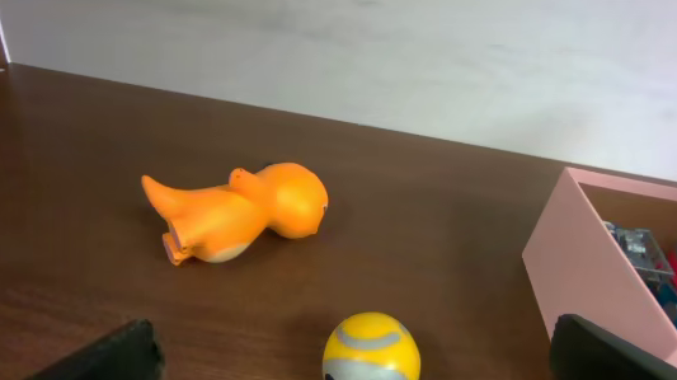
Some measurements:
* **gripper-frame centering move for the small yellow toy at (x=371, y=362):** Right: 0.7 centimeters, down: 10.7 centimeters.
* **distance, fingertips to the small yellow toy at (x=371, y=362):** 13.8 centimeters.
